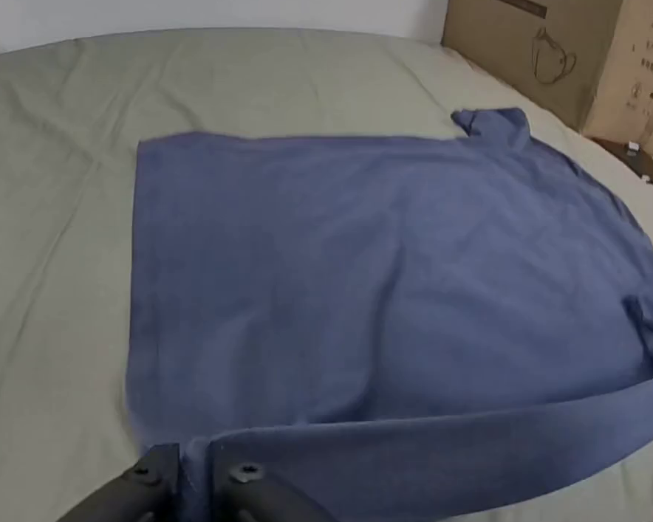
distance camera the spot at pixel (38, 94)
A rough figure will do. Answer in a sentence.
It's about 54 centimetres away.
Let me know the depth of the spot at pixel (11, 79). A rough figure will do. Tell me briefly.
Approximately 60 centimetres.
Could you figure out which of the spot at pixel (523, 212) and the shirt at (366, 283) is farther away? Tell me briefly.
the spot at pixel (523, 212)
Say the depth of the spot at pixel (515, 315). A rough figure will do. Answer in a sentence.
The depth is 34 centimetres.
distance camera the spot at pixel (57, 400)
A rough figure will do. Answer in a sentence.
That's 21 centimetres.
I want to know how far the spot at pixel (133, 412) is from the camera. A rough figure will do. Answer in a sentence.
That's 22 centimetres.
